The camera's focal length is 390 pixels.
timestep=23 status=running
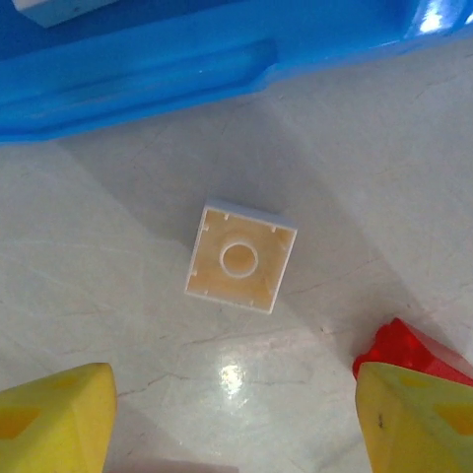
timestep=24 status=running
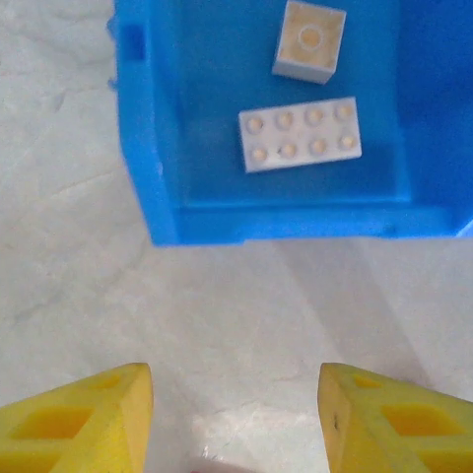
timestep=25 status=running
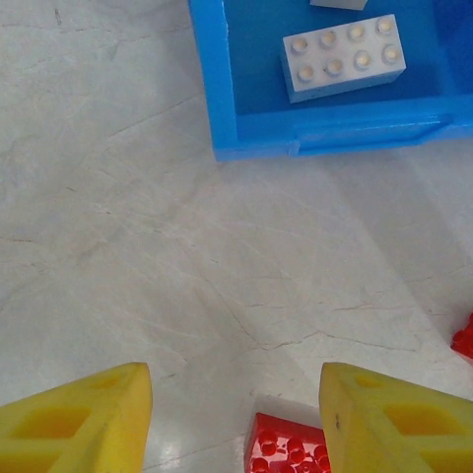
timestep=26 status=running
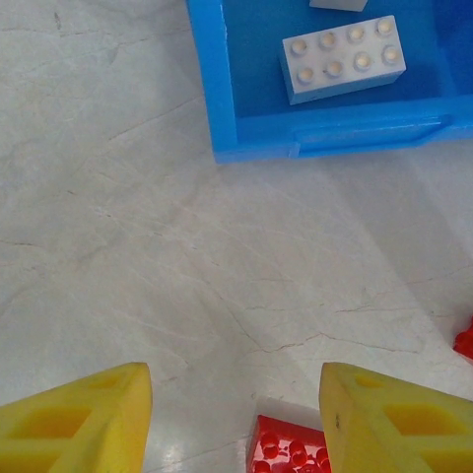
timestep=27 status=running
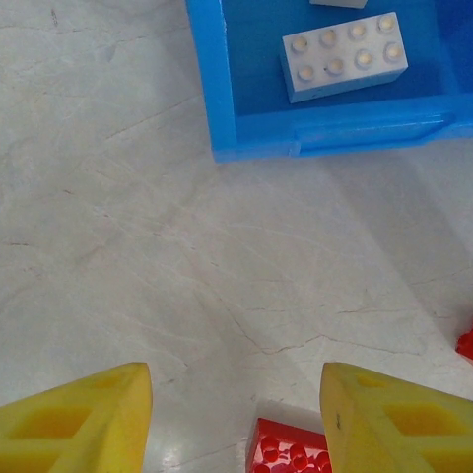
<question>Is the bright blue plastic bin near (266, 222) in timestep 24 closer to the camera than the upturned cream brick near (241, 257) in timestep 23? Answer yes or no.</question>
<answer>no</answer>
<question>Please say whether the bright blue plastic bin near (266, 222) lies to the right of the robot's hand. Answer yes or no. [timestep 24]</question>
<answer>yes</answer>
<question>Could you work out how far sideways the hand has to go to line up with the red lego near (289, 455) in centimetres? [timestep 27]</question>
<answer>right by 3 cm</answer>
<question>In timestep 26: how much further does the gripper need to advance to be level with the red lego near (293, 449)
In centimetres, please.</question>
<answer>approx. 7 cm</answer>
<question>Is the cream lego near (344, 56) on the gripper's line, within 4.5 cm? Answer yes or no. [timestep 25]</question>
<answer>no</answer>
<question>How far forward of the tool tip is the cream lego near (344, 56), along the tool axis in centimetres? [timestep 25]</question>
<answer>approx. 17 cm</answer>
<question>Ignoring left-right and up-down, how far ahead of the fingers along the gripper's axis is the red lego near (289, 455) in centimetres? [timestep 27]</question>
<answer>approx. 7 cm</answer>
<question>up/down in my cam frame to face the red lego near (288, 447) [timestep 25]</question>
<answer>down</answer>
